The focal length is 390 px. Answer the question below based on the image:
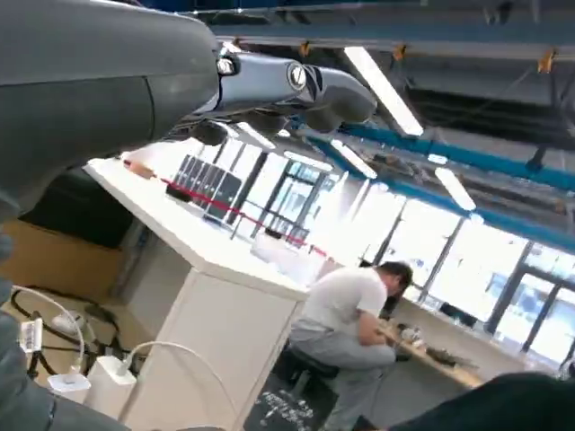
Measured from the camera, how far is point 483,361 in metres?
2.167

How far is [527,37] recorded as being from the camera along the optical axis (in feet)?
7.094

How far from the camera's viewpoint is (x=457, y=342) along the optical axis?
228.1 cm

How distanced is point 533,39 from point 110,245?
95.56 inches

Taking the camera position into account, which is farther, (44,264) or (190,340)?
(44,264)

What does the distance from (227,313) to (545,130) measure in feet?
10.727

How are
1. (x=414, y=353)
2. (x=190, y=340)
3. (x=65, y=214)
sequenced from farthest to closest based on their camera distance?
(x=414, y=353) → (x=65, y=214) → (x=190, y=340)

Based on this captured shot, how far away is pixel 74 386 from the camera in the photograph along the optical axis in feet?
1.283

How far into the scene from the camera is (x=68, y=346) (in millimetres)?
584

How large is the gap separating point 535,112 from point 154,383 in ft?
11.127

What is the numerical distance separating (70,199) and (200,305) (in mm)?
406

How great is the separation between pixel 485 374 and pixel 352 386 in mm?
727

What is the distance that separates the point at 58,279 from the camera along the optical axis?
0.721 m

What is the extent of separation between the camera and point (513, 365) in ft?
6.882

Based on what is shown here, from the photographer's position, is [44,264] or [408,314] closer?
[44,264]

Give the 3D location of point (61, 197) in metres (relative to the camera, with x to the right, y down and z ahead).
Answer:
(-0.406, -0.033, 0.675)

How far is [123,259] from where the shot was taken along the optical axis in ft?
2.624

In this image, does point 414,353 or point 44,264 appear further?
point 414,353

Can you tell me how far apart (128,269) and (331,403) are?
1850 millimetres

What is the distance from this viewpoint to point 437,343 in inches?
91.63

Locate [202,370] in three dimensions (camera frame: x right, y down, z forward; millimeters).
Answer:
(-104, 190, 465)

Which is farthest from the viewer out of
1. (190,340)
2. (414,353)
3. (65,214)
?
(414,353)

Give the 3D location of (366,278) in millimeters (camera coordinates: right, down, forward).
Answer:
(416, 338, 2065)
